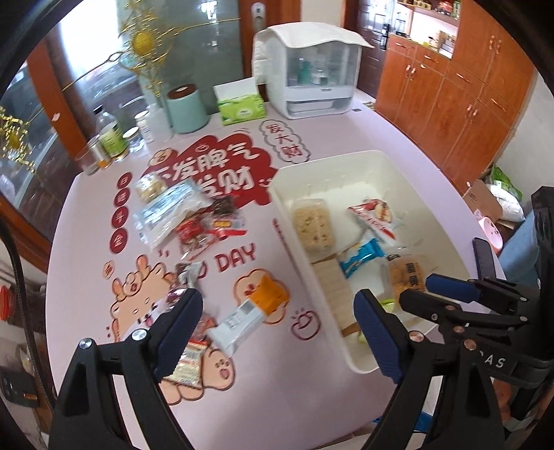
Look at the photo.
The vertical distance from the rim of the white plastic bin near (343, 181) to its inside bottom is 84 mm.
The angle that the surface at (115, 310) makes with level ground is 0 deg.
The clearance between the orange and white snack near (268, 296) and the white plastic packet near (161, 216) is 156 mm.
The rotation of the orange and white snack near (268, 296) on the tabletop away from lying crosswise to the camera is 47 deg.
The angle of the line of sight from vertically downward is 33 deg.
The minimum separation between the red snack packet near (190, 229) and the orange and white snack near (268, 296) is 131 mm.
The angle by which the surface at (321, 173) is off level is 87 deg.
